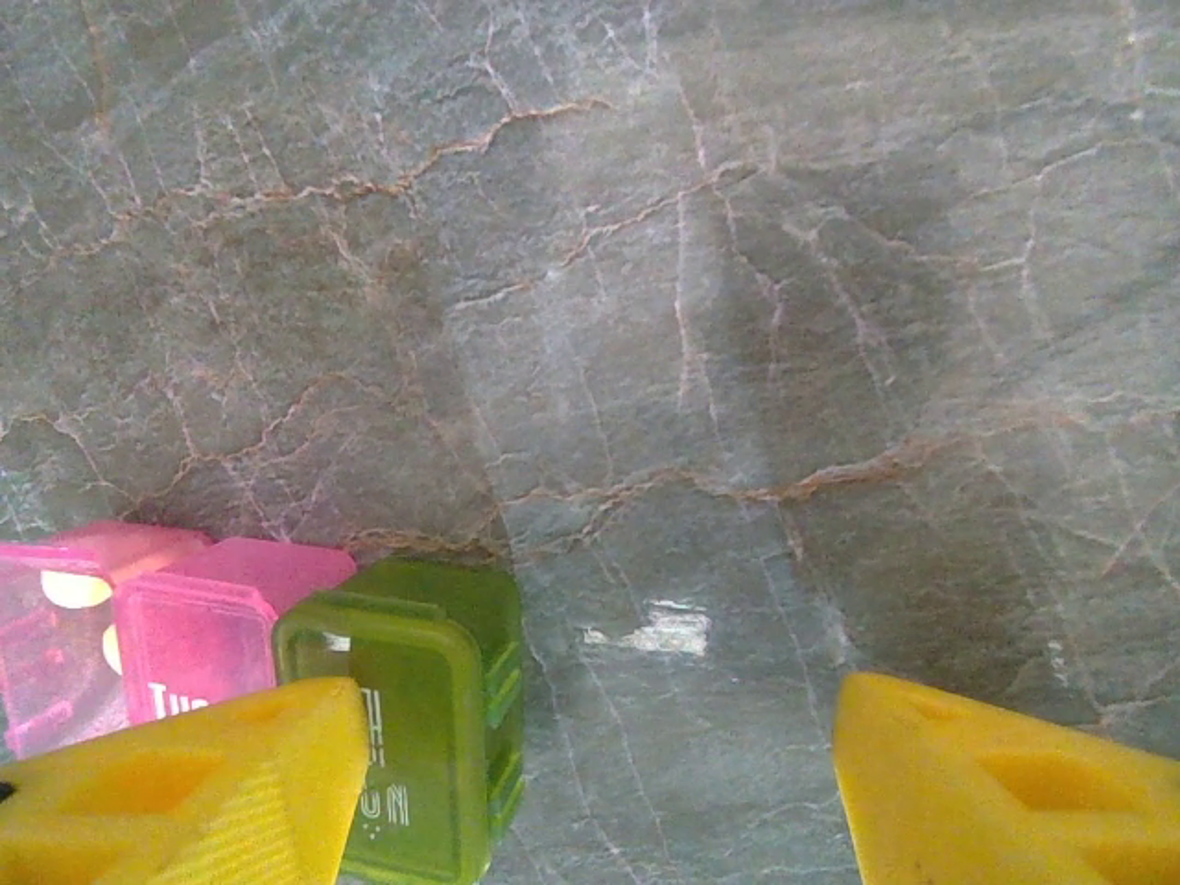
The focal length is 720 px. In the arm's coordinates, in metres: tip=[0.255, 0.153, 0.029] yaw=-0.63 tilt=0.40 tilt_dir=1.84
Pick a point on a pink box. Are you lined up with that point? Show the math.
Pink box: at (185, 627)
Spot straight below the gripper: (631, 652)
Gap right in the image ~ -0.059 m
Gap up in the image ~ 0.006 m
Image right, in the arm's axes = (cos(yaw), sin(yaw)) = (cos(-0.63), sin(-0.63)) = (0.808, -0.589)
Image up, in the arm's axes = (-sin(yaw), cos(yaw)) = (0.589, 0.808)
Move = gap right * image right + gap up * image up = -0.059 * (0.808, -0.589) + 0.006 * (0.589, 0.808) = (-0.044, 0.040) m
Goal = tip + move = (0.255, 0.153) + (-0.044, 0.040) = (0.211, 0.193) m
Length of the move = sqrt((-0.044)**2 + 0.040**2) = 0.059 m
Lined up (within 0.02 m)? 0.059 >= 0.02, so no
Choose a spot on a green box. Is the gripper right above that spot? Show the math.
Green box: at (415, 719)
Spot straight below the gripper: (631, 652)
Gap right in the image ~ -0.022 m
Gap up in the image ~ 0.000 m
Image right, in the arm's axes = (cos(yaw), sin(yaw)) = (cos(-0.63), sin(-0.63)) = (0.808, -0.589)
Image up, in the arm's axes = (-sin(yaw), cos(yaw)) = (0.589, 0.808)
Move = gap right * image right + gap up * image up = -0.022 * (0.808, -0.589) + 0.000 * (0.589, 0.808) = (-0.018, 0.013) m
Goal = tip + move = (0.255, 0.153) + (-0.018, 0.013) = (0.237, 0.166) m
Length of the move = sqrt((-0.018)**2 + 0.013**2) = 0.022 m
Lined up (within 0.02 m)? 0.022 >= 0.02, so no
